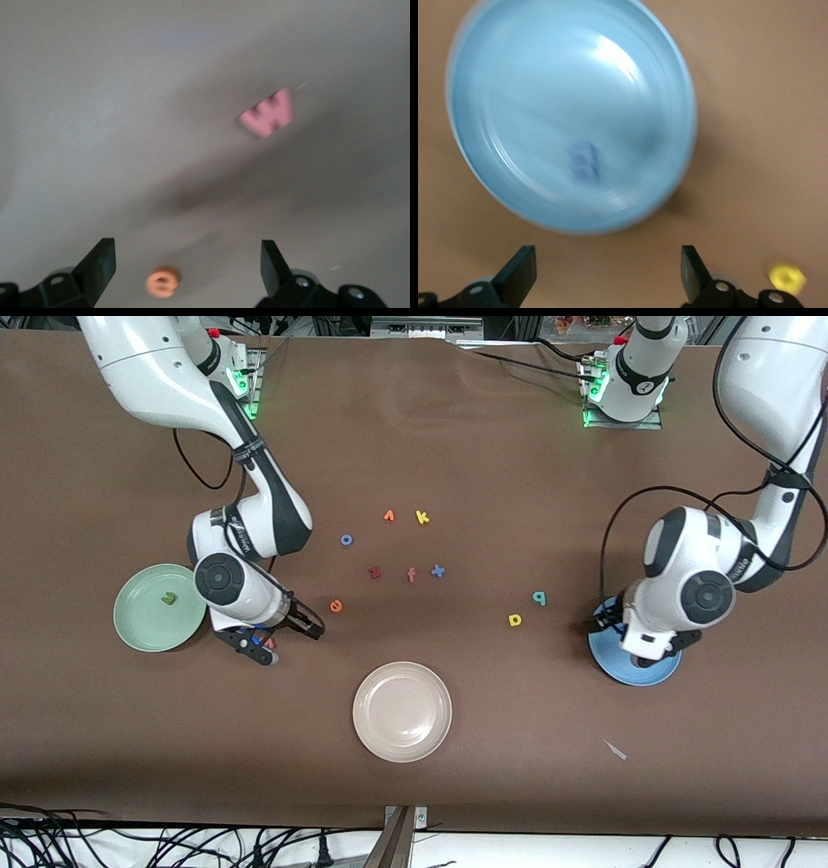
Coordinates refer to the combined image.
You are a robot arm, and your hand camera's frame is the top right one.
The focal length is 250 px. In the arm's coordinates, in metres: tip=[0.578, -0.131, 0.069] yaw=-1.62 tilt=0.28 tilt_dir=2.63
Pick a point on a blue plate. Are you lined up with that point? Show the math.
Blue plate: pixel (515, 77)
Going straight down, the gripper lands at: (621, 204)
Offset right in the picture ≈ -0.088 m
Offset up in the picture ≈ 0.109 m
Picture right, in the arm's axes = (cos(yaw), sin(yaw)) = (cos(-1.62), sin(-1.62)) = (-0.049, -0.999)
Picture up, in the arm's axes = (-sin(yaw), cos(yaw)) = (0.999, -0.049)
Move = offset right × picture right + offset up × picture up = -0.088 × (-0.049, -0.999) + 0.109 × (0.999, -0.049) = (0.113, 0.083) m
Target = tip + move = (0.578, -0.131) + (0.113, 0.083) = (0.691, -0.048) m
Distance to move = √(0.113² + 0.083²) = 0.140 m
Lined up (within 0.02 m)? 0.140 ≥ 0.02, so no
